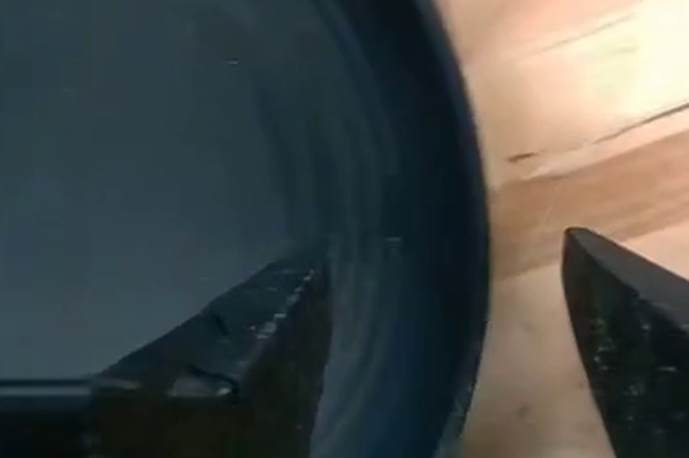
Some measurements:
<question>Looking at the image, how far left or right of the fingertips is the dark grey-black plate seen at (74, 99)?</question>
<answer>left: 8.4 centimeters</answer>
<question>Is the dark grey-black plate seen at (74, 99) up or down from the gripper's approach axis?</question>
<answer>up</answer>
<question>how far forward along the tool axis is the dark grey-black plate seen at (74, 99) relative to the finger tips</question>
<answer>3.5 centimeters</answer>
